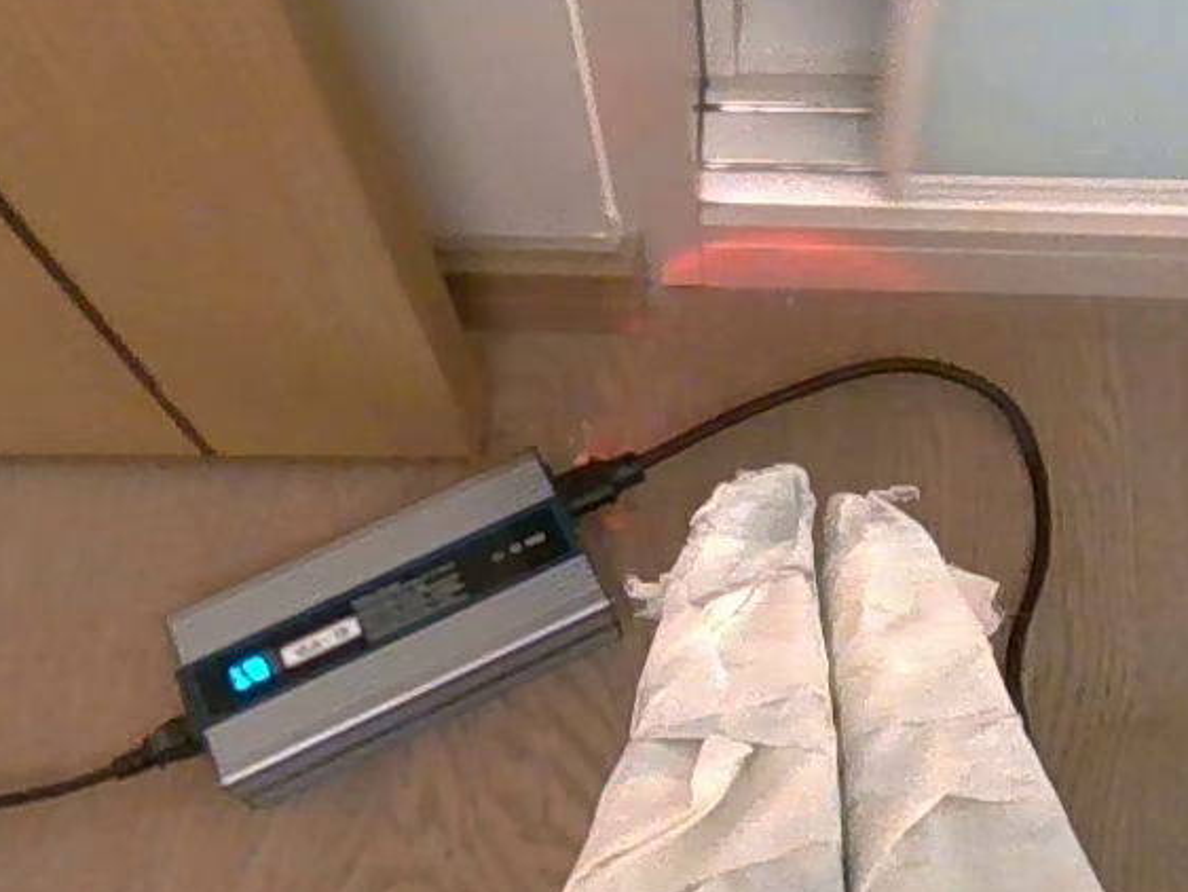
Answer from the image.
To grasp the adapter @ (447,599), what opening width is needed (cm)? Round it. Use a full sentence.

The adapter @ (447,599) measures 11 cm across.

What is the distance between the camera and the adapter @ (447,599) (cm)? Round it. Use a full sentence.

The adapter @ (447,599) has a depth from the camera of 75 cm.

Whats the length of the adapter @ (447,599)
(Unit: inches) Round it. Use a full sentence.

The maximum extent of the adapter @ (447,599) is roughly 9 in.

